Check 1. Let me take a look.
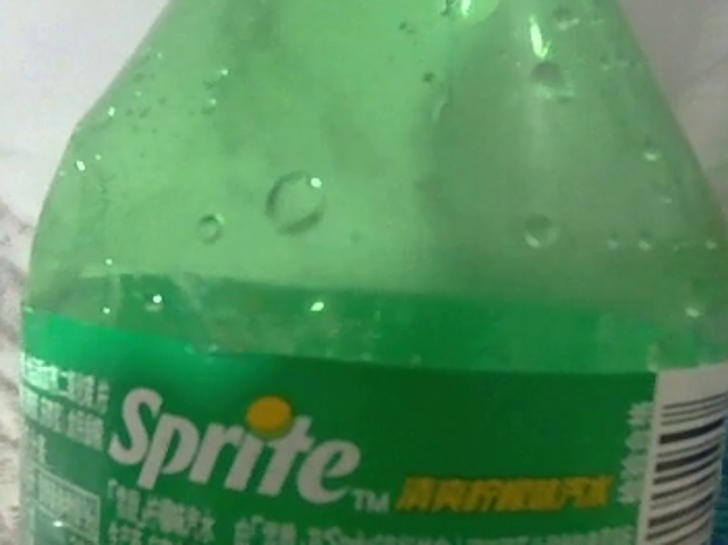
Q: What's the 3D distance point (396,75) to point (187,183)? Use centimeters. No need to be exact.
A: 2
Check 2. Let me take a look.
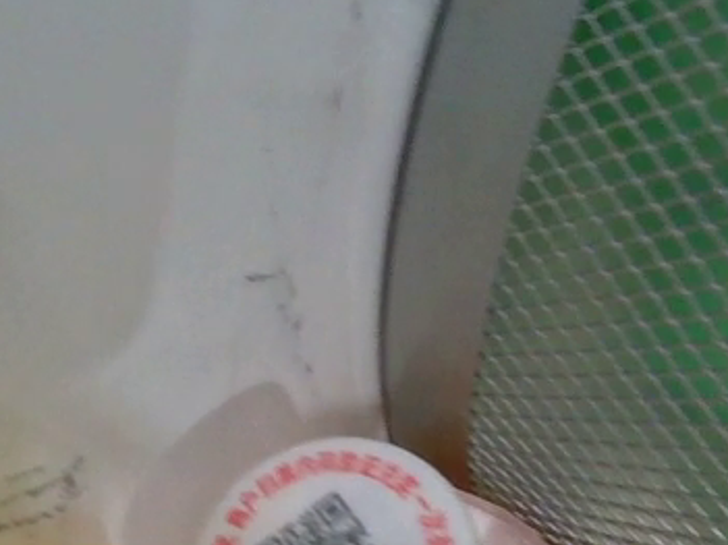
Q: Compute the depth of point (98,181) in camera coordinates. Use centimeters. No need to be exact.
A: 7
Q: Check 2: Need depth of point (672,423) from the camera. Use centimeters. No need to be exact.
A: 10
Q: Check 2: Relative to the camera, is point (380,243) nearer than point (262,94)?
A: No.
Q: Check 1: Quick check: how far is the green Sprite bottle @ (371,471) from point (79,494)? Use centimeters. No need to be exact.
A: 2
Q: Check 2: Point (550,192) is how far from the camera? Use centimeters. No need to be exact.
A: 10
